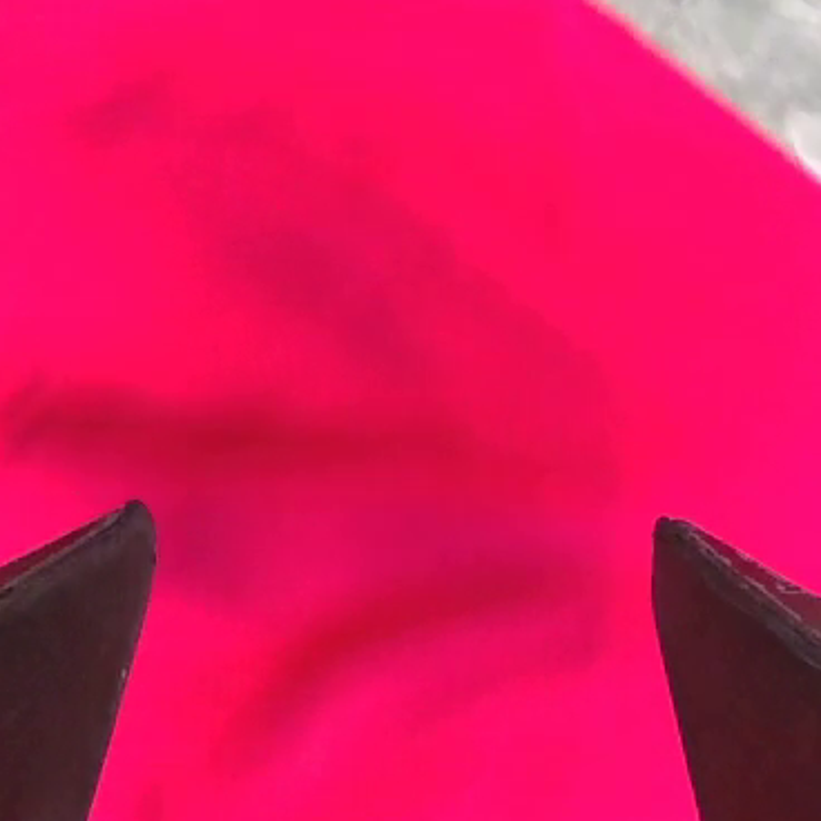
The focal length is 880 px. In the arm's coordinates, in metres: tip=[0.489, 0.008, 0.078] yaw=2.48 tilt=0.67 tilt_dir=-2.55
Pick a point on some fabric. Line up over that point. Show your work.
Fabric: pixel (340, 250)
Where the gripper would land: (350, 447)
Error right in the image ≈ -0.002 m
Error up in the image ≈ 0.045 m
Image right, in the arm's axes = (cos(yaw), sin(yaw)) = (cos(2.48), sin(2.48)) = (-0.789, 0.614)
Image up, in the arm's axes = (-sin(yaw), cos(yaw)) = (-0.614, -0.789)
Move = error right × image right + error up × image up = -0.002 × (-0.789, 0.614) + 0.045 × (-0.614, -0.789) = (-0.026, -0.037) m
New position = tip + move = (0.489, 0.008) + (-0.026, -0.037) = (0.463, -0.029) m
Distance to move = √((-0.026)² + (-0.037)²) = 0.045 m
Already lined up (within 0.02 m)? 0.045 ≥ 0.02, so no
